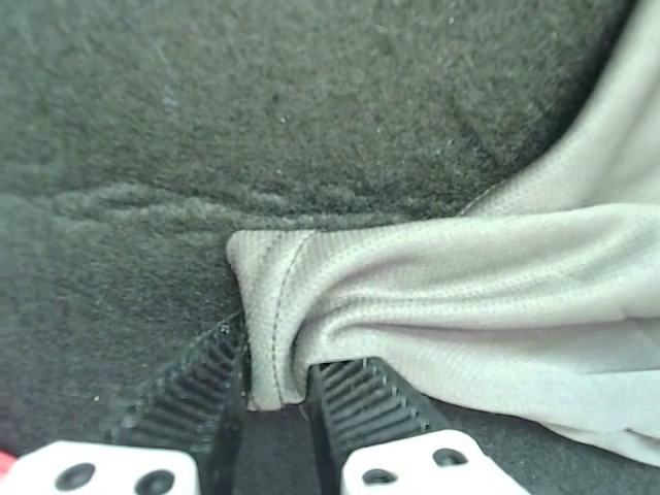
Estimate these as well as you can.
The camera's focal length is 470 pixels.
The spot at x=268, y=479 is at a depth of fourteen centimetres.
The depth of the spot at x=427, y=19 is ten centimetres.
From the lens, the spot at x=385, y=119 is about eleven centimetres away.
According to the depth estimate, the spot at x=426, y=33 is ten centimetres from the camera.
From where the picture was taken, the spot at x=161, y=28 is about ten centimetres away.
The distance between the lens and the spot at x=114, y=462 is seven centimetres.
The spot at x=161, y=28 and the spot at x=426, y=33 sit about six centimetres from each other.
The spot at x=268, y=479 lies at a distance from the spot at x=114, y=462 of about eight centimetres.
